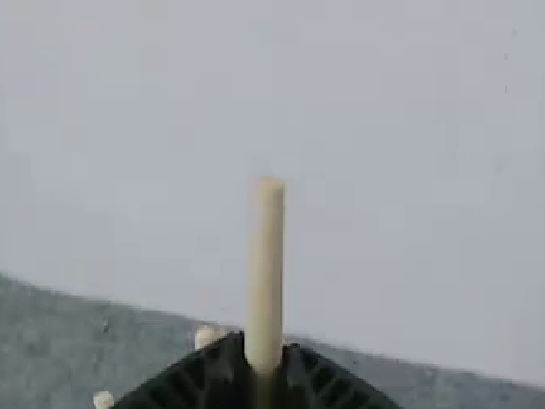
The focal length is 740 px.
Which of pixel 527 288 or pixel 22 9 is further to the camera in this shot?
pixel 22 9

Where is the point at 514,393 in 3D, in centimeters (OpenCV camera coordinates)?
(13.3, 10.4, 40.3)

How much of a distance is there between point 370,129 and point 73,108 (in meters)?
0.22

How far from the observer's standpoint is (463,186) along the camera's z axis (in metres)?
0.39

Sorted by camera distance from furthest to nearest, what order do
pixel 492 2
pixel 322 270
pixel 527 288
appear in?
pixel 322 270 > pixel 527 288 > pixel 492 2

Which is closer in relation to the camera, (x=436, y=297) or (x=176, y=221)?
(x=436, y=297)

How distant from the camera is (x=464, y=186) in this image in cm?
39.2

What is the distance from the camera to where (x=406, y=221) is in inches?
16.64

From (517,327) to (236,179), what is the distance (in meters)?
0.19

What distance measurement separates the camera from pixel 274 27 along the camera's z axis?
0.40 meters

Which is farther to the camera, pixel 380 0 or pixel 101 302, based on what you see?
pixel 101 302

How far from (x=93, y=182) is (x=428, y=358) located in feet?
0.86

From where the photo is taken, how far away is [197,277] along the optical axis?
0.53 m

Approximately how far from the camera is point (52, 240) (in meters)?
0.60

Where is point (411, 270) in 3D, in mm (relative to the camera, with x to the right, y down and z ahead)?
(83, 39, 438)

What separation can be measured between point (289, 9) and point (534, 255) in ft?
0.61

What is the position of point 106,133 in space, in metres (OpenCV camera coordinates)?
(-0.111, -0.048, 0.507)

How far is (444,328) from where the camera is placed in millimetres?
444

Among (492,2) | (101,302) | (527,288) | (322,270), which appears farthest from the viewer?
(101,302)

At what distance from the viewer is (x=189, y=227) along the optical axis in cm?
51.3

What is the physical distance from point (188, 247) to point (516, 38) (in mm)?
272

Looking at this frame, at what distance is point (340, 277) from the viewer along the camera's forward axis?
469 millimetres

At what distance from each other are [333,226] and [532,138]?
0.448 ft
